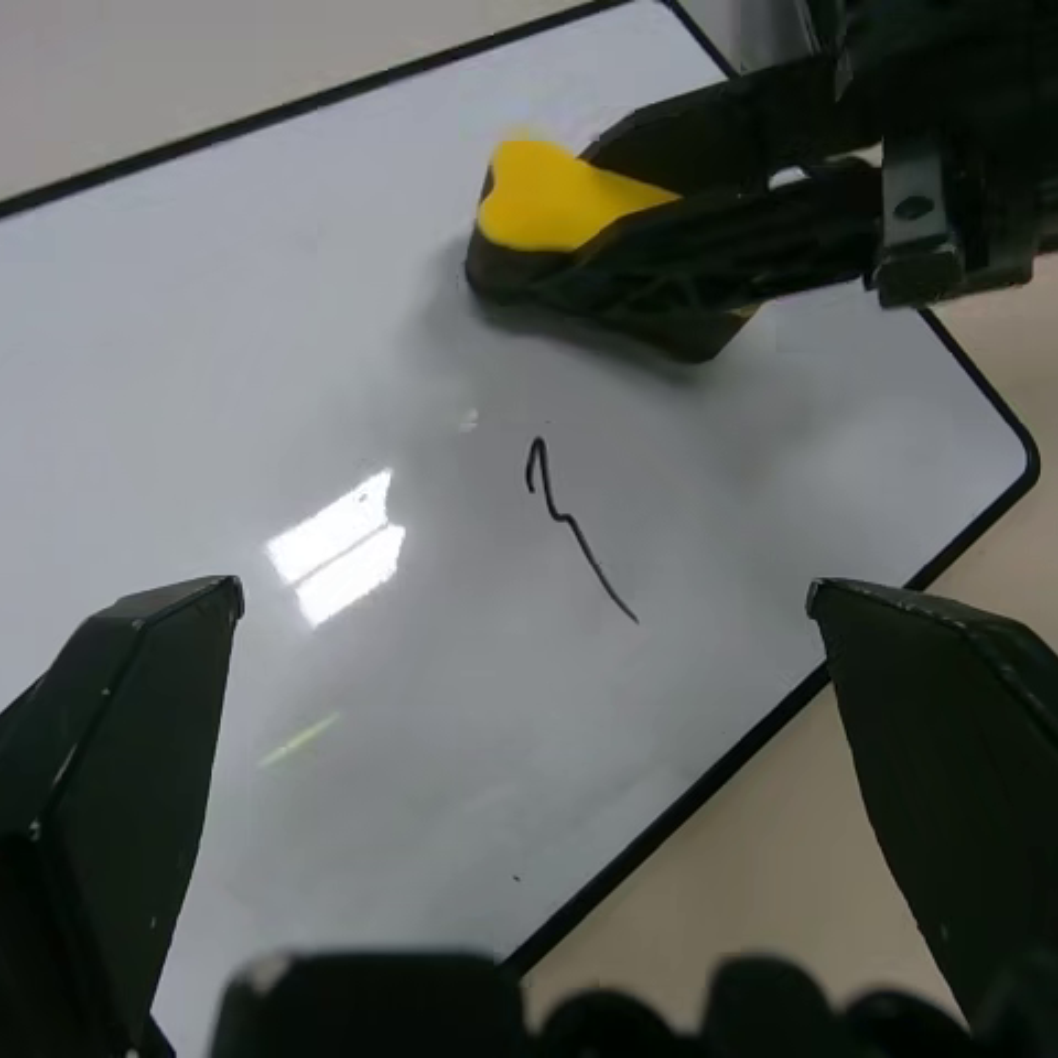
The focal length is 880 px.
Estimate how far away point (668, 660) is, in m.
0.212
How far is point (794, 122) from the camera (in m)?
0.188
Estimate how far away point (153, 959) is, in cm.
7.5
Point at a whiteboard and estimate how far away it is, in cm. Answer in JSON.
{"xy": [411, 695], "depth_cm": 19.5}
